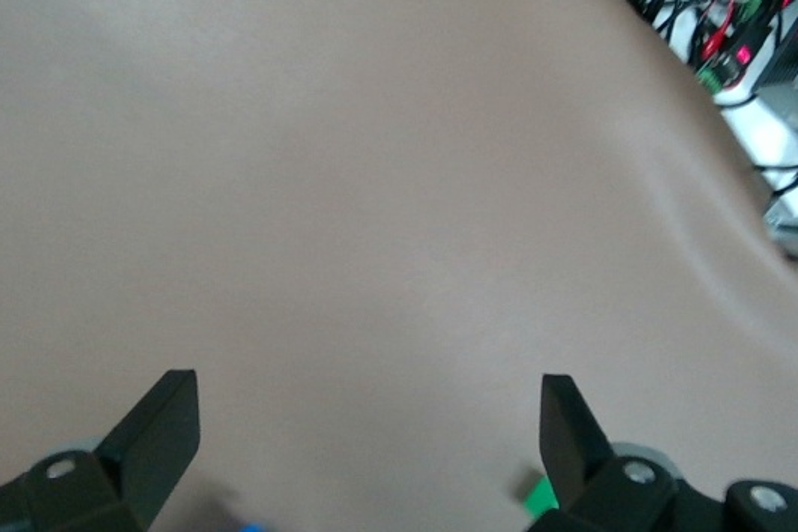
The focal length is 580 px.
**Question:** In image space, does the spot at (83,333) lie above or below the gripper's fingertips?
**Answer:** above

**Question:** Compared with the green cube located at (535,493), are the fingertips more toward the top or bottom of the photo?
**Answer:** top

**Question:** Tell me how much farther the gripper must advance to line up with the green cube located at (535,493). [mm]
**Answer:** 348mm

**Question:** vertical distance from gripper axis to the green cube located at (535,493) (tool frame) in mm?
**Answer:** down 249mm

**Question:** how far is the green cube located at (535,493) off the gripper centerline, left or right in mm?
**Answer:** right 128mm

